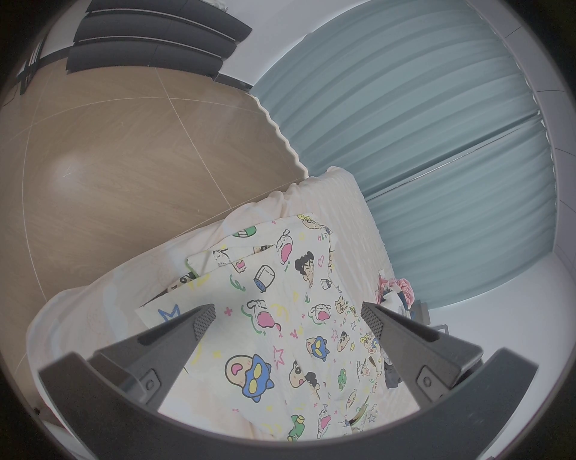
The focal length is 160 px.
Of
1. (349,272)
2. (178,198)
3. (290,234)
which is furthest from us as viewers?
(178,198)

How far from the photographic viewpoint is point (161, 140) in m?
0.523

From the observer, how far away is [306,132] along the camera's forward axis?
134.5 cm

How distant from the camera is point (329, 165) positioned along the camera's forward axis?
1.389 m

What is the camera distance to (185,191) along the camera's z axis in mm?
565

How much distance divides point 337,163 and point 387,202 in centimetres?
58.4

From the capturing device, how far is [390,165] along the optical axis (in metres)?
1.124

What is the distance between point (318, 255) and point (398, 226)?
1417mm

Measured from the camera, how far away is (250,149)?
3.252 ft

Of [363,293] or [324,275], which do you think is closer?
[324,275]

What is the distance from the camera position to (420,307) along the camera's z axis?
1459 millimetres

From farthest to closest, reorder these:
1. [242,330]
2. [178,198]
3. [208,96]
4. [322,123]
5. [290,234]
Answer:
[322,123]
[208,96]
[178,198]
[290,234]
[242,330]

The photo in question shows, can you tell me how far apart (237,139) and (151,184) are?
0.669 metres

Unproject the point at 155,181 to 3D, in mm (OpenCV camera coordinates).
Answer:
(-510, -188, 476)

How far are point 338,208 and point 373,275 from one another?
0.346m

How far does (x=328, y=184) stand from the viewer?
1.864 feet

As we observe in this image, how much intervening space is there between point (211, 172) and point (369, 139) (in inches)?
49.34

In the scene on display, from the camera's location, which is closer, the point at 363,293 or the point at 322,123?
the point at 363,293

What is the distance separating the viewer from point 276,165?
3.874 ft

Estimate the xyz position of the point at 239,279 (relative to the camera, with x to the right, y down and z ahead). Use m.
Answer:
(-0.052, 0.054, 0.158)

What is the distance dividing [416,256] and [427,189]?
69.1 cm

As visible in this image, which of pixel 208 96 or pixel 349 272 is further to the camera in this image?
pixel 208 96

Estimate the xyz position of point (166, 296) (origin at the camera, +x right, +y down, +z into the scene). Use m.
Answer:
(-0.099, 0.055, 0.101)
